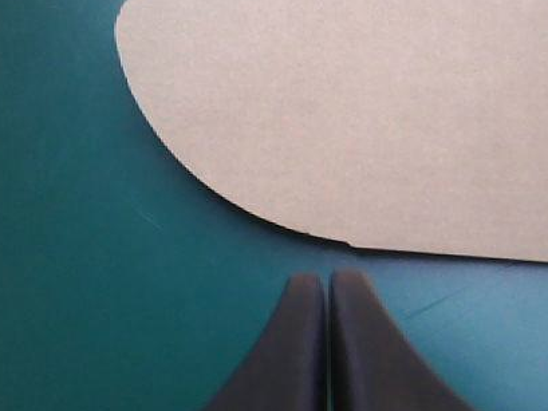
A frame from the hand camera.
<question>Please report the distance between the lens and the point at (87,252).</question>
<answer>It's 0.235 metres away.</answer>
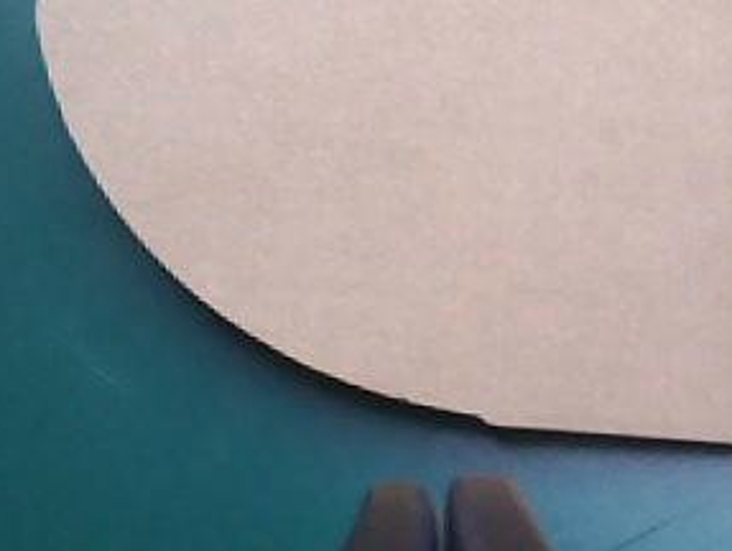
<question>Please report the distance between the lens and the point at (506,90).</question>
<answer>It's 0.229 metres away.</answer>
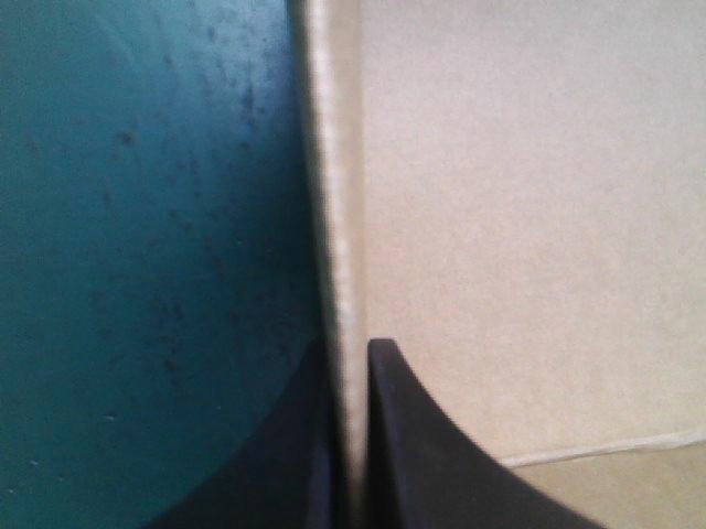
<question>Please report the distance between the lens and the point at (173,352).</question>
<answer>It's 0.185 metres away.</answer>
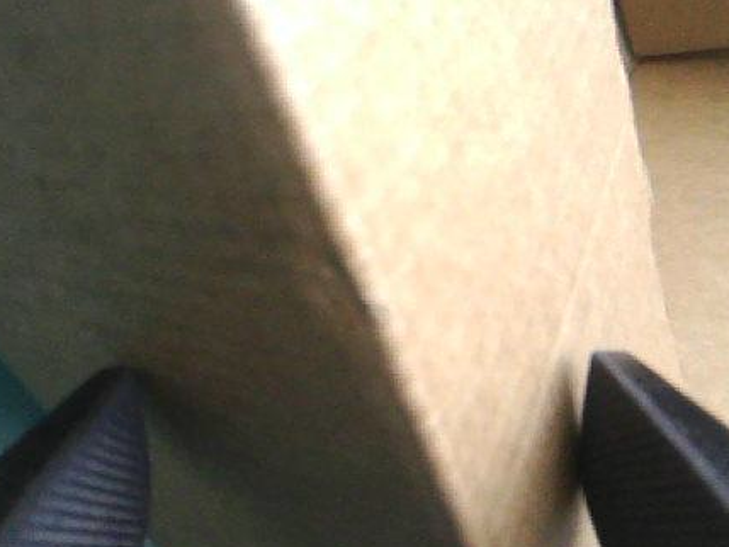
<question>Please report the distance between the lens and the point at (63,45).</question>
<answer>It's 0.079 metres away.</answer>
